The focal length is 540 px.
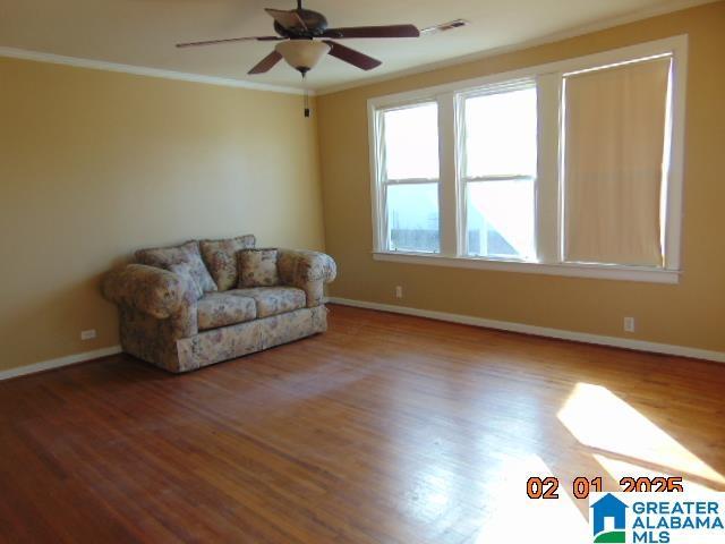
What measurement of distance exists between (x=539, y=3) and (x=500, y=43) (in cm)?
99

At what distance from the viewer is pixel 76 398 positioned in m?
3.91

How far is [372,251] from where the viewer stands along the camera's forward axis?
625 cm

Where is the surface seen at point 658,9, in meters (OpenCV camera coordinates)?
(2.11, -1.87, 3.85)

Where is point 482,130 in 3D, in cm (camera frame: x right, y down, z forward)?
(113, -133, 509)

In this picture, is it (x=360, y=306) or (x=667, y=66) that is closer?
(x=667, y=66)

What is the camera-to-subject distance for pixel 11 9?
334 centimetres

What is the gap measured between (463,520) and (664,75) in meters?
3.47

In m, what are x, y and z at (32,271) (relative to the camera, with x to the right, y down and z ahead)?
(-2.72, 0.00, 4.45)

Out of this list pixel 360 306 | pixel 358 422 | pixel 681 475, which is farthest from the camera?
pixel 360 306

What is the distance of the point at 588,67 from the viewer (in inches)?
169

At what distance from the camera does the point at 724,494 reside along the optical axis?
7.71 feet

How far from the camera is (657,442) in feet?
9.34

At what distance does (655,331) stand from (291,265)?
3.18 meters

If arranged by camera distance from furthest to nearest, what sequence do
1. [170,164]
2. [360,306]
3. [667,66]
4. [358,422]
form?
[360,306]
[170,164]
[667,66]
[358,422]

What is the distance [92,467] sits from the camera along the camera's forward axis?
288 centimetres

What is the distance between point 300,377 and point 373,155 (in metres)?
2.90

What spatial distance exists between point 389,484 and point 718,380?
8.22 ft

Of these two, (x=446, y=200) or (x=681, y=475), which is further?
(x=446, y=200)

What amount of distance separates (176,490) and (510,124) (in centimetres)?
398

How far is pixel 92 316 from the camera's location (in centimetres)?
481

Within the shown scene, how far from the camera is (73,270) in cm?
467

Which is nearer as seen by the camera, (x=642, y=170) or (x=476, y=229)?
(x=642, y=170)
